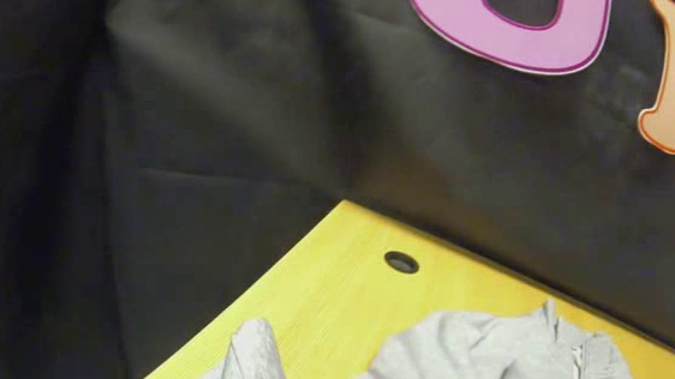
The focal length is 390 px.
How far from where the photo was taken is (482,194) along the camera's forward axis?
0.566m

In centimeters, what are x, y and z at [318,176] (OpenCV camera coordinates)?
(-2.9, -2.3, 62.0)

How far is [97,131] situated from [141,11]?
22.9 cm

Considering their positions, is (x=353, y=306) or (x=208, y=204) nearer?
(x=353, y=306)

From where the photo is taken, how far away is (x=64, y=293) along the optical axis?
20.71 inches

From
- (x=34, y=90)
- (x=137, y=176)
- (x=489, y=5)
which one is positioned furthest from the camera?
(x=137, y=176)

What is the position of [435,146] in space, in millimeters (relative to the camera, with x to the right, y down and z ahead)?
(148, -73, 560)

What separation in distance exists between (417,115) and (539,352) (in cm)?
38.8

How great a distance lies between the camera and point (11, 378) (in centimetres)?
38.7

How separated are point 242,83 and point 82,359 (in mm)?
713

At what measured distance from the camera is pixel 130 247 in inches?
24.39

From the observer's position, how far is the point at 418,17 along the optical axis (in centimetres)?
48.5

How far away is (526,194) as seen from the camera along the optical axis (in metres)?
0.544

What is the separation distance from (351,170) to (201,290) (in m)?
0.380

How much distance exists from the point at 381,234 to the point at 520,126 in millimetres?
284

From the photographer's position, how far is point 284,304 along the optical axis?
37.8 centimetres

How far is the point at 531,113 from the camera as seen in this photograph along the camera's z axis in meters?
0.497

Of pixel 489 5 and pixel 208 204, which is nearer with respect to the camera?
pixel 489 5

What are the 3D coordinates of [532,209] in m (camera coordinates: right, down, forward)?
(0.309, 0.023, 0.548)

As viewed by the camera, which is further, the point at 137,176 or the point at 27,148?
the point at 137,176

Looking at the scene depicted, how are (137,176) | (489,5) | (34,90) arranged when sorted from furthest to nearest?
(137,176), (489,5), (34,90)

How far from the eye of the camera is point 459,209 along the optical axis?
0.586 meters

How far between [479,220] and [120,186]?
0.587 meters
